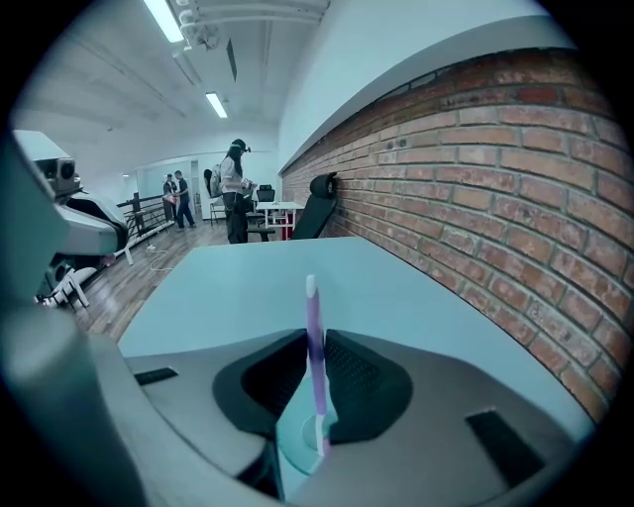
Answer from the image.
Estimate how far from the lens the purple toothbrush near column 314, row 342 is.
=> 0.098 meters
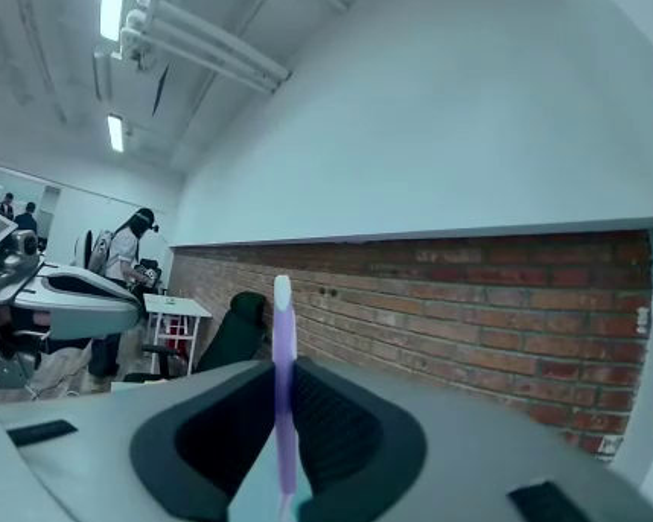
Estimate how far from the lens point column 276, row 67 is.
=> 1.316 meters
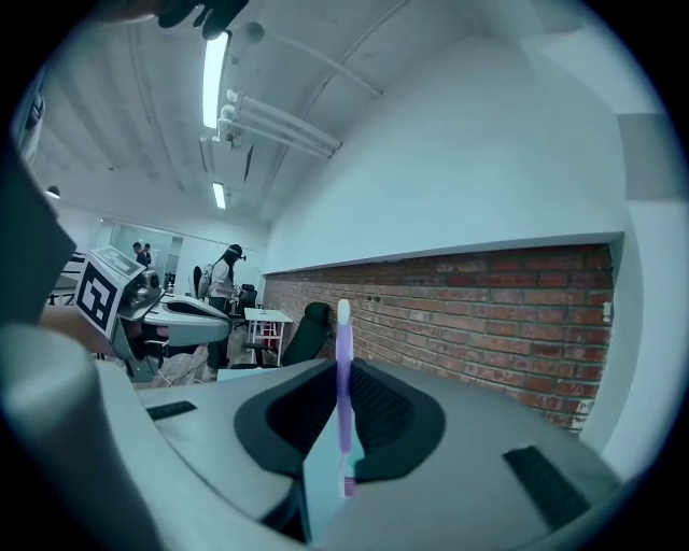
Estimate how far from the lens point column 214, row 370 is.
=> 1.453 meters
